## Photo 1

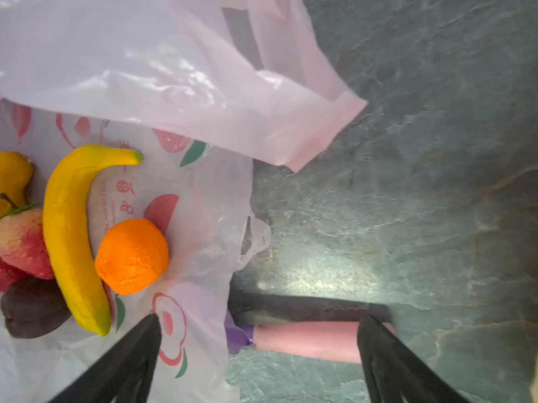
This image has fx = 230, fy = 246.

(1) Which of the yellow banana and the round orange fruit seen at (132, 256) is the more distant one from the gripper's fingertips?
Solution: The yellow banana.
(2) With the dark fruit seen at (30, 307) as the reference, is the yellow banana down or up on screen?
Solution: Up.
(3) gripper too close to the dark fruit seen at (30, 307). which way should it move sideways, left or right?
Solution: Right.
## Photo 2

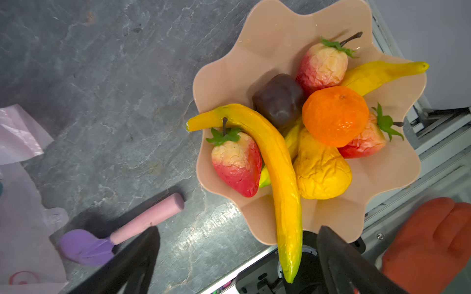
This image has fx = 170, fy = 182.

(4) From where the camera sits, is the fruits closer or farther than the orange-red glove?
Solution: Closer.
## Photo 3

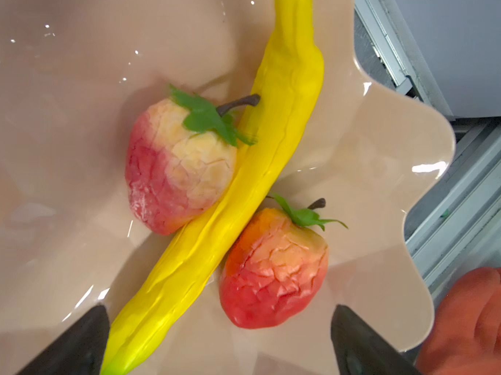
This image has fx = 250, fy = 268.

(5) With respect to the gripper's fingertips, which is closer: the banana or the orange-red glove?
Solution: The banana.
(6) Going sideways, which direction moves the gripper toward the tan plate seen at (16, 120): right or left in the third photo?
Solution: Left.
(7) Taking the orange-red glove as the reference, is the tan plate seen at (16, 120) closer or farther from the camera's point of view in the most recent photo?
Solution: Closer.
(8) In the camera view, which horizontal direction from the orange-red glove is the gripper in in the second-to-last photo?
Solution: Left.
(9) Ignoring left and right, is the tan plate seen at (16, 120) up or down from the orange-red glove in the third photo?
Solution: Up.
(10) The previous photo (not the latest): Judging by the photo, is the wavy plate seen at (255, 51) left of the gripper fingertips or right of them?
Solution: Right.
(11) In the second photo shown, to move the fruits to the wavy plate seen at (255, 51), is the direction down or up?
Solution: Up.
